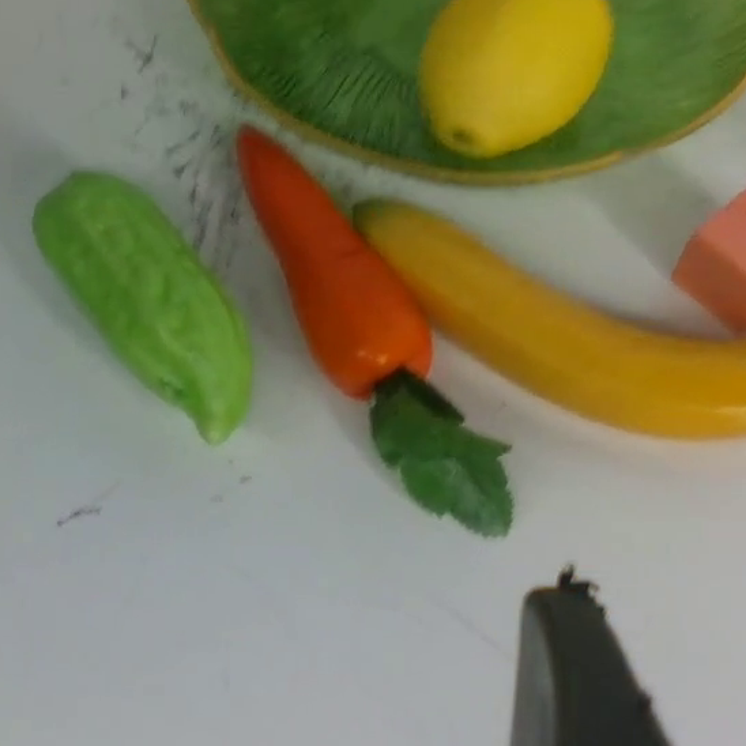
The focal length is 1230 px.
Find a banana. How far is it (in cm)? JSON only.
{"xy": [655, 383], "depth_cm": 42.8}
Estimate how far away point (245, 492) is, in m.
0.456
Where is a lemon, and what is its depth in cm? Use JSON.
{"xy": [516, 53], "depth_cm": 45.5}
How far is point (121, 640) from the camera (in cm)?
43.4
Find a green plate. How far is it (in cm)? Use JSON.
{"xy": [316, 6], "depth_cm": 56.0}
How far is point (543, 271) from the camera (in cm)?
48.9
